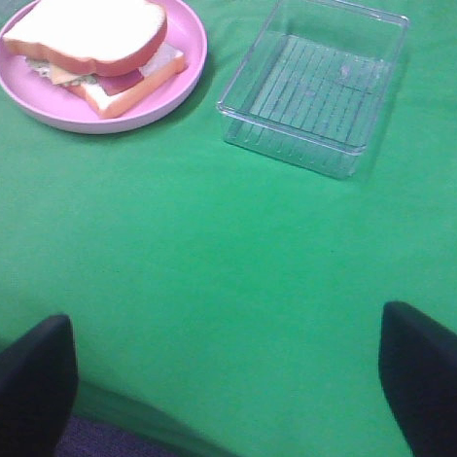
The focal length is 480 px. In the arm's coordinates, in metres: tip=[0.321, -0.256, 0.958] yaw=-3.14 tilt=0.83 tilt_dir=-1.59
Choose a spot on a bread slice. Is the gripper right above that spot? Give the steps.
Bread slice: at (105, 38)
Where the gripper would land: (204, 419)
Gap right in the picture ≈ -0.095 m
Gap up in the picture ≈ 0.322 m
Picture right, in the arm's axes = (cos(yaw), sin(yaw)) = (cos(-3.14), sin(-3.14)) = (-1.000, -0.002)
Picture up, in the arm's axes = (-sin(yaw), cos(yaw)) = (0.002, -1.000)
Move = gap right · picture right + gap up · picture up = -0.095 · (-1.000, -0.002) + 0.322 · (0.002, -1.000) = (0.096, -0.322) m
Goal = tip + move = (0.321, -0.256) + (0.096, -0.322) = (0.417, -0.578) m
Distance to move = √(0.096² + (-0.322)²) = 0.336 m
Lined up (within 0.02 m)? 0.336 ≥ 0.02, so no
